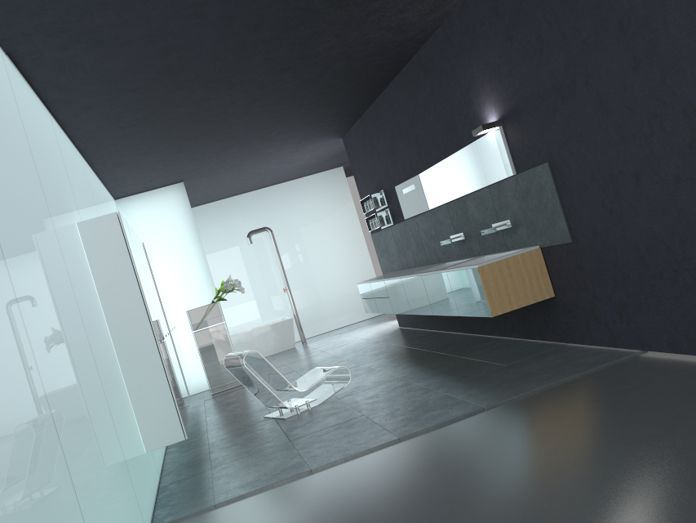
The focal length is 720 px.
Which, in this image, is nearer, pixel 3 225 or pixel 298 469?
pixel 3 225

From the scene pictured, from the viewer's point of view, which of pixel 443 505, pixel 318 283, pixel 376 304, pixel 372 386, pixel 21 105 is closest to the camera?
pixel 443 505

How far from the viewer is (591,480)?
3.96m

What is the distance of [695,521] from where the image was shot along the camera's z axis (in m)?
3.18

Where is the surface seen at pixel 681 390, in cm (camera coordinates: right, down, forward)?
(231, 89, 506)

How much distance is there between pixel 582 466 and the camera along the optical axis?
13.8 feet

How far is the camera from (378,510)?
447 cm

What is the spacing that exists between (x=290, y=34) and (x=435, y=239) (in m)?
4.35

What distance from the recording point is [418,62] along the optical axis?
9.30 metres

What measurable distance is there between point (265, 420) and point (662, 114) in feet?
17.7

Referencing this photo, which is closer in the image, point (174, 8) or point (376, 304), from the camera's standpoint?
point (174, 8)

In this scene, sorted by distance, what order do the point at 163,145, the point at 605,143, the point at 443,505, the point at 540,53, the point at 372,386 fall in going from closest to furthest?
1. the point at 443,505
2. the point at 605,143
3. the point at 540,53
4. the point at 372,386
5. the point at 163,145

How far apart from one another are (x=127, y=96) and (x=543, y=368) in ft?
16.3

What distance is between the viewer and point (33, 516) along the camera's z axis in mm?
2737

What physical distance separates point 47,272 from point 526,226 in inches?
197

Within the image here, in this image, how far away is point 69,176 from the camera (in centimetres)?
724

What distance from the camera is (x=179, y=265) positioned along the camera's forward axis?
1311 centimetres

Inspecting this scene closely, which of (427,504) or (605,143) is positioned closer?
(427,504)

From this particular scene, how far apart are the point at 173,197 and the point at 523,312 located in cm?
724

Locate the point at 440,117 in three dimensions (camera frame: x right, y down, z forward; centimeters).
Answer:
(116, -181, 913)

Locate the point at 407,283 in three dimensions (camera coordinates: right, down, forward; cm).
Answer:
(82, 30, 993)

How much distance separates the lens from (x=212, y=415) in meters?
10.0

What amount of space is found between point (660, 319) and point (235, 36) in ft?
14.7
